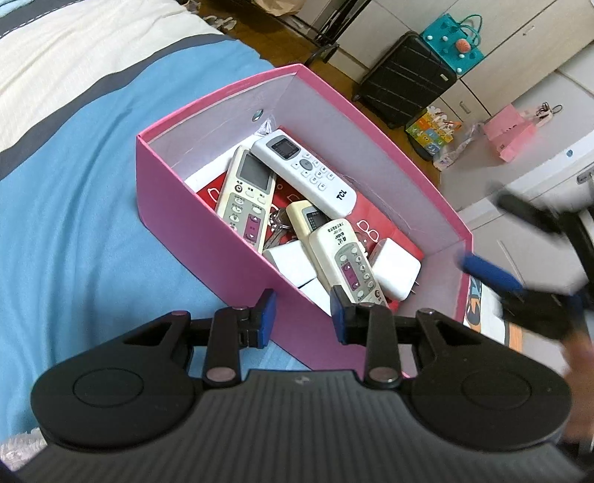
The offset in depth of the spot at pixel column 445, row 83 relative to the spot at pixel column 152, row 329 is 42.1 inches.
From the viewpoint of this photo, the spot at pixel column 191, row 61 is 13.1 inches away.
In terms of distance to the camera, between the spot at pixel column 354, row 264 and the spot at pixel column 165, row 323 the larger belongs to the spot at pixel column 354, row 264.
Of the spot at pixel column 426, row 26 and the spot at pixel column 92, row 89, the more distant from the viewpoint is the spot at pixel column 426, row 26.
The straight-line distance between the spot at pixel column 354, row 264 and the spot at pixel column 92, row 89 is 14.5 inches.
